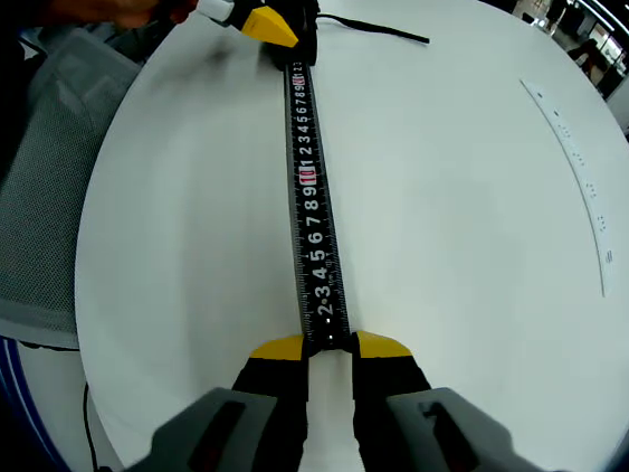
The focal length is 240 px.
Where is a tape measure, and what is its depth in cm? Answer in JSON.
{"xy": [318, 273], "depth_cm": 11.7}
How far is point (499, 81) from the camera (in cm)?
19.4
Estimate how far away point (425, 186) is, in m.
0.149
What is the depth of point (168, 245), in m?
0.139
